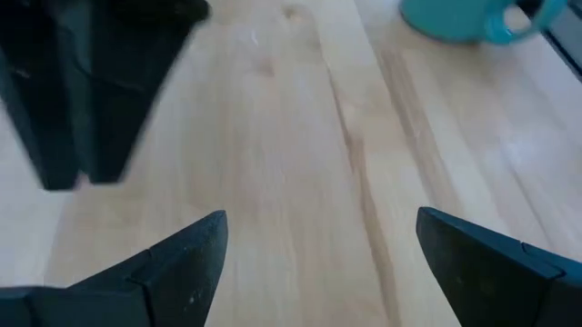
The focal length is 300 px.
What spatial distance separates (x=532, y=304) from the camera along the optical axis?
0.200 ft

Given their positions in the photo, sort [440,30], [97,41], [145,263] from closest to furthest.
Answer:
[145,263]
[97,41]
[440,30]

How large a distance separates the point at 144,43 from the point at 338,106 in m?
0.15

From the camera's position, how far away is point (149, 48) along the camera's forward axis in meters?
0.11

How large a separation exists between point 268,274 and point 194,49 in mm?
203

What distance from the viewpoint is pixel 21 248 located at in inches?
6.53

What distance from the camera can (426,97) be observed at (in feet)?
0.79

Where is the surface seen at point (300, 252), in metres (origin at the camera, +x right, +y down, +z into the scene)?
(0.004, 0.051, 0.172)

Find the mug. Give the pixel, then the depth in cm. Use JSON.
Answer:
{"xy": [464, 18], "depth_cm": 25.6}

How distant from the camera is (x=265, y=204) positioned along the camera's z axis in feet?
0.61

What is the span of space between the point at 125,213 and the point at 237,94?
11.7 centimetres

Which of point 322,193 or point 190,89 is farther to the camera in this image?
point 190,89

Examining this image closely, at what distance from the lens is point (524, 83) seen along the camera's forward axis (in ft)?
0.84

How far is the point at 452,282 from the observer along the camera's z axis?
86 millimetres

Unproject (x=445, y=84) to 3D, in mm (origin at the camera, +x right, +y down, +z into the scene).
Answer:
(130, -71, 250)

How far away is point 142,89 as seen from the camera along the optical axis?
0.352 feet

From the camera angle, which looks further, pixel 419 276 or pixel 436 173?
pixel 436 173

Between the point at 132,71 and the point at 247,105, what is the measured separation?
12.8 centimetres
